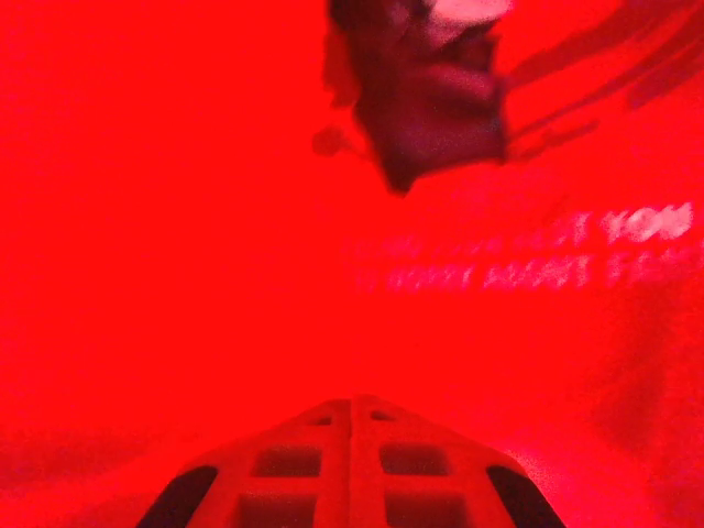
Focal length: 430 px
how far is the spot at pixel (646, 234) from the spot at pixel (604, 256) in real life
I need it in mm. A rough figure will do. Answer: The distance is about 12 millimeters.
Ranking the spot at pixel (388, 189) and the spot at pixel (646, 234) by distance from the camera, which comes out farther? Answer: the spot at pixel (388, 189)
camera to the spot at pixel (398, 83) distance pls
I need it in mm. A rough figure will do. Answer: The spot at pixel (398, 83) sits about 196 millimeters away.
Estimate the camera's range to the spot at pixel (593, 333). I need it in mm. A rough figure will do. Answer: It's roughly 129 millimeters from the lens.
